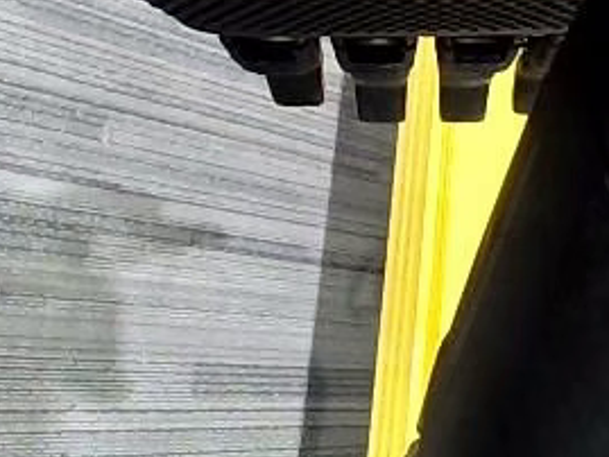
<question>The spot at (x=268, y=182) vs the spot at (x=526, y=259): is the first one nearer the camera?</question>
<answer>No</answer>
<question>Range to the spot at (x=290, y=75)? No need to be exact.</question>
<answer>13 cm</answer>
<question>Which is farther from the spot the photo was taken from, the spot at (x=16, y=175) or the spot at (x=340, y=335)?</question>
<answer>The spot at (x=340, y=335)</answer>
<question>Estimate how far from the lens the spot at (x=449, y=345) is. No need to be exact.</question>
<answer>9 cm</answer>
<question>How far are the spot at (x=16, y=175) and the spot at (x=268, y=182) from each other? No need to be exact.</question>
<answer>20 cm</answer>
